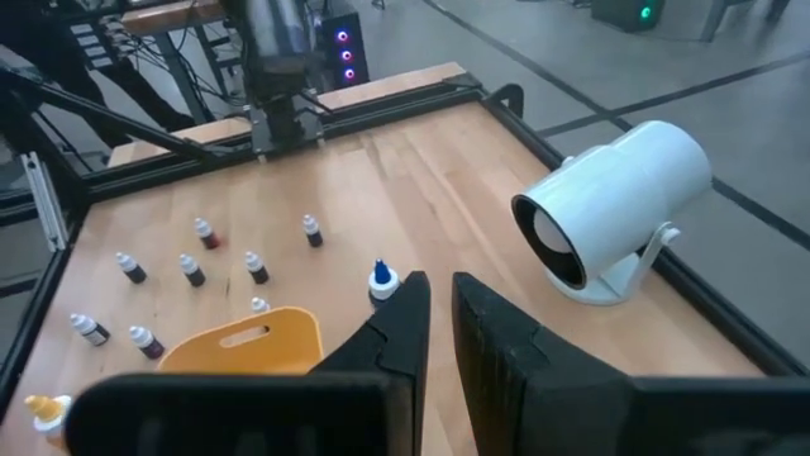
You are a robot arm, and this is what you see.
**Which vertical image direction should the gripper follow to line up with the yellow-capped bottle? Answer in JSON.**
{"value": "down"}

**The yellow-capped bottle is where the big white cylinder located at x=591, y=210 has to end up. Which way does it move, left or right? Answer in JSON.**
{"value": "left"}

**Should the yellow-capped bottle go down or up in the frame in order to reach the big white cylinder? Answer in JSON.**
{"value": "up"}

**Is a 6.4 centimetres forward movement of the gripper going to undershoot the yellow-capped bottle with the fingertips? Answer in JSON.**
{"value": true}

